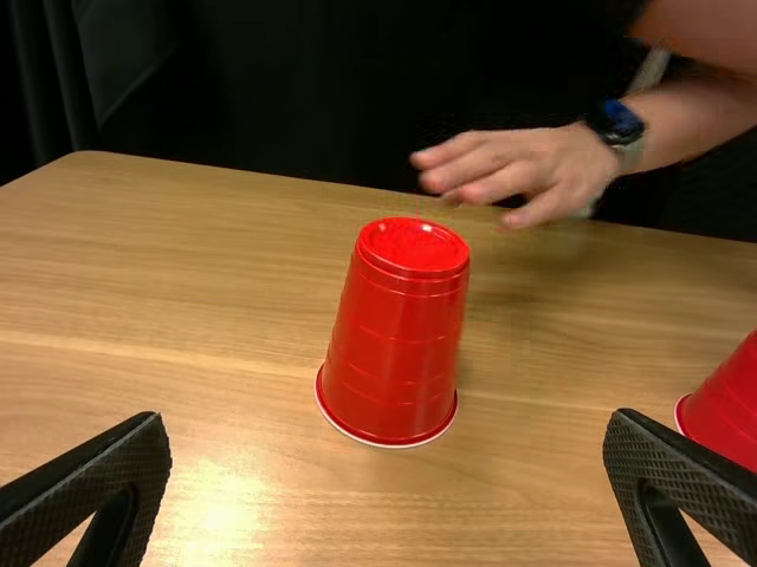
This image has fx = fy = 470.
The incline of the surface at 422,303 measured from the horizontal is 83°.
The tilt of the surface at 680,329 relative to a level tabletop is 0°.
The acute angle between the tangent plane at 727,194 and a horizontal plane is 88°.
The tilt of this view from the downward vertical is 57°.
